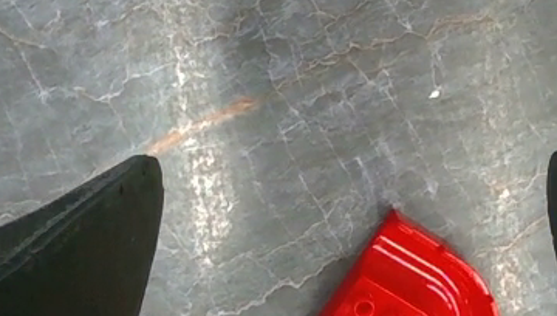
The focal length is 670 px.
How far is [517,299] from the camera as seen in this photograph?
31.6 centimetres

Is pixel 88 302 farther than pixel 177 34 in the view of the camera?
No

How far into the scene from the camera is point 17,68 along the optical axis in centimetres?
29.4

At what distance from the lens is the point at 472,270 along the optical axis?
29.9 centimetres

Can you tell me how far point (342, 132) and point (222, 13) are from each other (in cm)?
7.4

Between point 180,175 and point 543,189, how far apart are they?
16.6 centimetres

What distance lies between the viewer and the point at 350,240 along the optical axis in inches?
12.20

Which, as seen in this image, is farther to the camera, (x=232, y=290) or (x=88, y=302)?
(x=232, y=290)

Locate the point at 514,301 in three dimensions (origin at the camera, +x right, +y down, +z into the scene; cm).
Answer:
(11.3, 6.8, 31.7)

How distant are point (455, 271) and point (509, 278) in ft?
0.112

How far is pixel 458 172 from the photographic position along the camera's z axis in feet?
0.989

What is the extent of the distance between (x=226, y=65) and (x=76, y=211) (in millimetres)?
186

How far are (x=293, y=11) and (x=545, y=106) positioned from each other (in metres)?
0.122

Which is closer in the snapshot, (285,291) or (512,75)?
(512,75)

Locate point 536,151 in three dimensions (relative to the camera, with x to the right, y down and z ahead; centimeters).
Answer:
(11.9, -0.3, 29.8)

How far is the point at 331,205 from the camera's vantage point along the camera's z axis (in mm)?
306

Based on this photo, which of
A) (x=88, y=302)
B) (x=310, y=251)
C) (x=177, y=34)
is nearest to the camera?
(x=88, y=302)

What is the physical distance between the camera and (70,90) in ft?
0.969

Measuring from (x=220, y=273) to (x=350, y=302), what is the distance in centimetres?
6.1

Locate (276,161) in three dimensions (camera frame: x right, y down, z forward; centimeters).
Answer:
(0.0, 0.1, 30.1)

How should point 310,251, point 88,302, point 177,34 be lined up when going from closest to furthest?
point 88,302, point 177,34, point 310,251

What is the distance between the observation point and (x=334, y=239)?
0.310 m

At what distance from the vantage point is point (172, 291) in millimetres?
317
